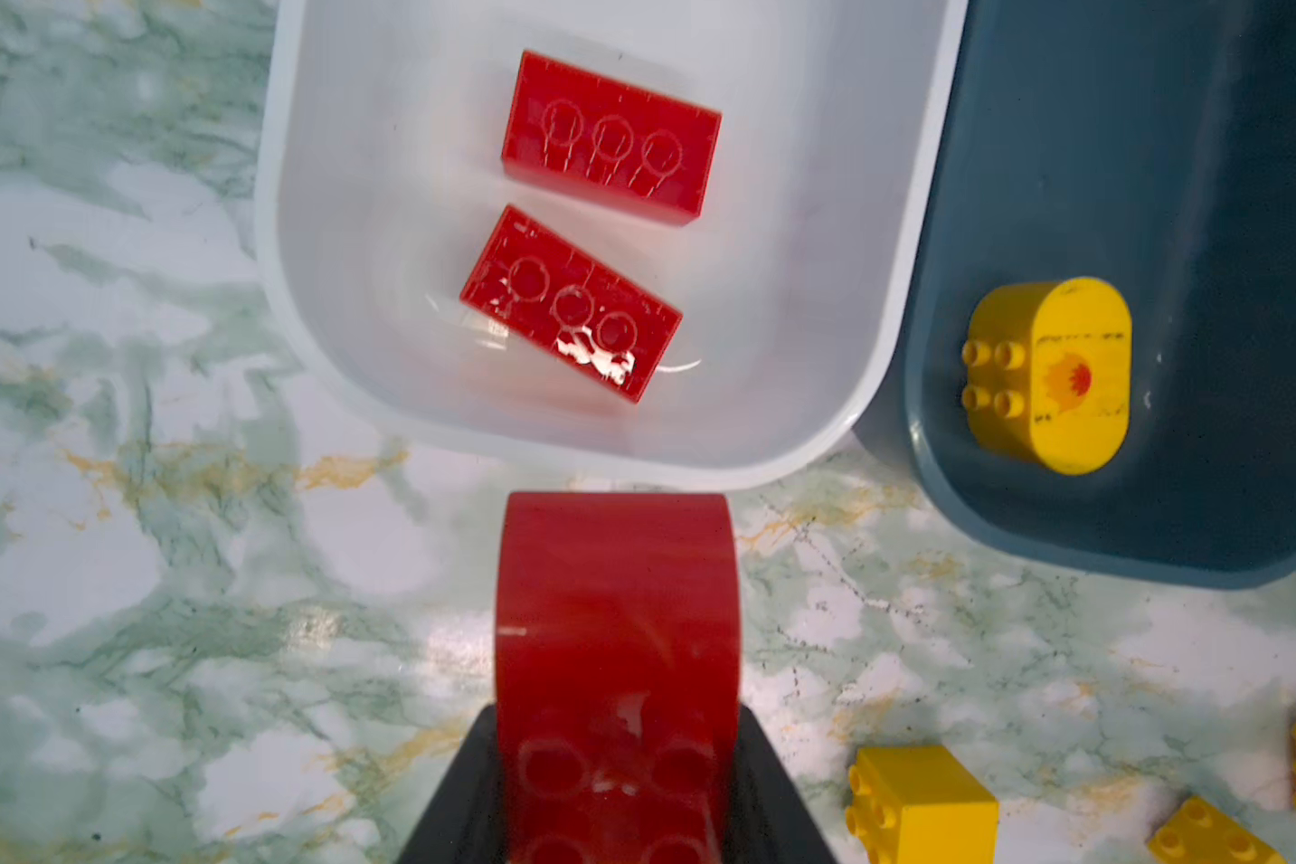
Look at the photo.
<question>What size is the red lego brick at column 608, row 142 along its longest edge?
[A] 0.013 meters
[B] 0.064 meters
[C] 0.140 meters
[D] 0.029 meters</question>
<answer>B</answer>
<question>Estimate how far from the lens the red lego brick at column 608, row 142 is.
[A] 0.282 meters
[B] 0.087 meters
[C] 0.190 meters
[D] 0.128 meters</question>
<answer>C</answer>
<question>camera to the dark teal container distance pls
[A] 0.075 meters
[B] 0.134 meters
[C] 0.241 meters</question>
<answer>C</answer>
